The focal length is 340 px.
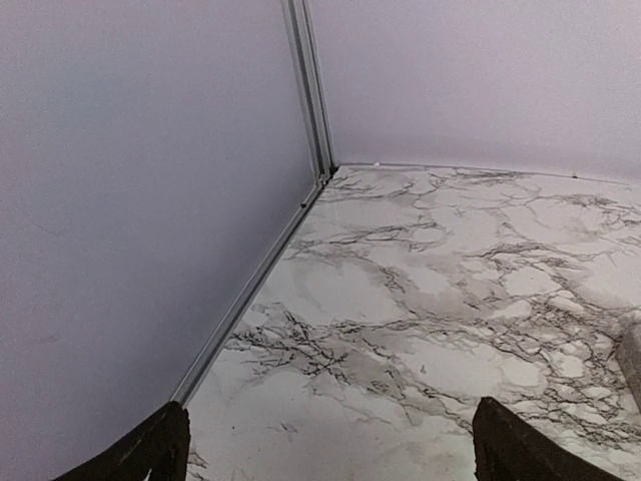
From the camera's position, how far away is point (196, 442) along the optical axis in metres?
0.213

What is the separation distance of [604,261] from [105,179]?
47.6 cm

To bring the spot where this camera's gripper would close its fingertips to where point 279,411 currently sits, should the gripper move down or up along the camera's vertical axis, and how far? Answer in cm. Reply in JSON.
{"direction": "down", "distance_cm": 6.8}

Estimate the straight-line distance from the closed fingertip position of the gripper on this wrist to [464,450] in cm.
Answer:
14.8

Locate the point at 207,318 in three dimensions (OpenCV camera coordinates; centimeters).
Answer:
(-12.3, 7.3, 33.1)

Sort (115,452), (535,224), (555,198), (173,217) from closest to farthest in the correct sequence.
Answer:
1. (115,452)
2. (173,217)
3. (535,224)
4. (555,198)

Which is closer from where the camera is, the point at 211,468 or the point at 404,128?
the point at 211,468

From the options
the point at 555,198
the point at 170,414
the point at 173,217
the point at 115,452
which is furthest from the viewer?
the point at 555,198

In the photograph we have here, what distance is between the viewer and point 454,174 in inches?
18.55

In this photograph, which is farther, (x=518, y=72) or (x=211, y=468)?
(x=518, y=72)

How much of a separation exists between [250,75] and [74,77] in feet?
0.815

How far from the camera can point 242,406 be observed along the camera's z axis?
23.6 centimetres

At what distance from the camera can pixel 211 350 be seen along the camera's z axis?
0.288 m

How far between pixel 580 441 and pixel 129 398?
1.133 ft

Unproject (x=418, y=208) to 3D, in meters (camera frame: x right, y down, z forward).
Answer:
(0.115, -0.048, 0.413)

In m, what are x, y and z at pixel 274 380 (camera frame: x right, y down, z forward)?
(-0.041, 0.105, 0.253)

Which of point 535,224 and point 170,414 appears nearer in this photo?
point 170,414

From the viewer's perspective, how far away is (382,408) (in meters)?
0.220

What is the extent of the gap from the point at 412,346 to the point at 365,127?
15.85 inches

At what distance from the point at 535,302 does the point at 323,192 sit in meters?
0.328

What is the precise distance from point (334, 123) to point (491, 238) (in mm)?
342

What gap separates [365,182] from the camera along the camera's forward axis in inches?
19.28

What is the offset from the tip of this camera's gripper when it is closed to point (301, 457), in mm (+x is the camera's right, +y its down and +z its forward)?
(-18, 88, 105)

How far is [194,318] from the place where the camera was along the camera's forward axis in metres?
0.313

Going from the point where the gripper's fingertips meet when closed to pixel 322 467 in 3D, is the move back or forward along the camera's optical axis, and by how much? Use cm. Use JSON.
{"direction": "forward", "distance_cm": 9.8}

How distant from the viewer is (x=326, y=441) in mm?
205

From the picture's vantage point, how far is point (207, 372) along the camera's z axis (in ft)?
0.875
